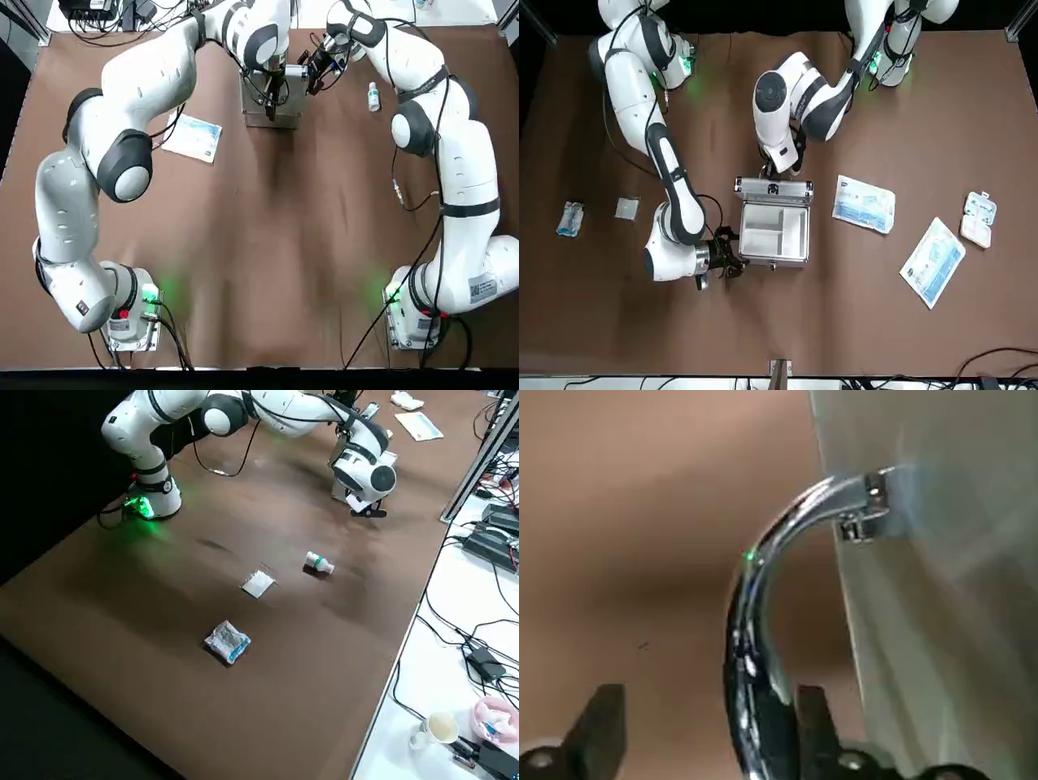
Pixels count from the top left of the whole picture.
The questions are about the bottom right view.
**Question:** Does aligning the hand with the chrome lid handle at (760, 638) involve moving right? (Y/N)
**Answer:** Y

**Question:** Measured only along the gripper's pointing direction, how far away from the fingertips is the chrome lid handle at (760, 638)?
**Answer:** Around 5 millimeters forward.

